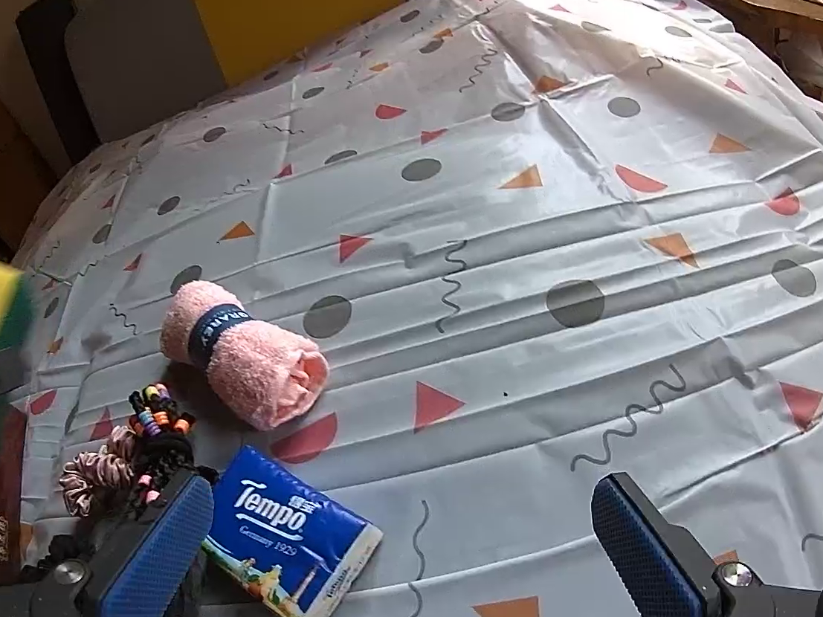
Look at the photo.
If you faced the camera, which of your ears, right or left, would be farther from the rolled pink towel at 249,354? Answer: Left
If the image centre were the origin and the x-axis pointed right, would the rolled pink towel at 249,354's x value be negative or positive? Answer: Negative
